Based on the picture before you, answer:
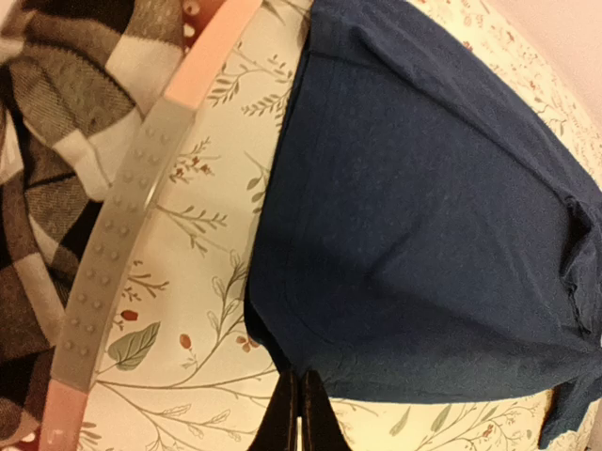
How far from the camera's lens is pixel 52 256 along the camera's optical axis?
0.301ft

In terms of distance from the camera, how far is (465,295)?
22.0 cm

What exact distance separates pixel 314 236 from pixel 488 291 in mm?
167

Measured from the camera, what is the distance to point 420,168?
0.213m

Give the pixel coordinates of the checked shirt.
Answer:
[56, 122]

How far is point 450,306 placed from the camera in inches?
8.38

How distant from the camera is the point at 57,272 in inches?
3.68

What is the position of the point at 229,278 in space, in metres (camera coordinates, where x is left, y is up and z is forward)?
(0.035, -0.029, 0.160)

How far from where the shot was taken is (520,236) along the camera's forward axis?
25.7 centimetres

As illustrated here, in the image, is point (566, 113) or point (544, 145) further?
point (566, 113)

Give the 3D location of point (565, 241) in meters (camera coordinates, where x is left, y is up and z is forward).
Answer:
(-0.332, -0.025, 0.302)

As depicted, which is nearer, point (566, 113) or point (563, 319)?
point (563, 319)

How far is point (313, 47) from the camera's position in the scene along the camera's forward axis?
18.9 centimetres

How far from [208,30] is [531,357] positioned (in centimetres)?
37.0

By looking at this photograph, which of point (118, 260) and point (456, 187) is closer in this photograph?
point (118, 260)

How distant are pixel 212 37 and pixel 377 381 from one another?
0.655 ft

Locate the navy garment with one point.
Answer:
[423,216]

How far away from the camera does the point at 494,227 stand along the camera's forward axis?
0.788 ft

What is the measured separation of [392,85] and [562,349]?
36.1cm
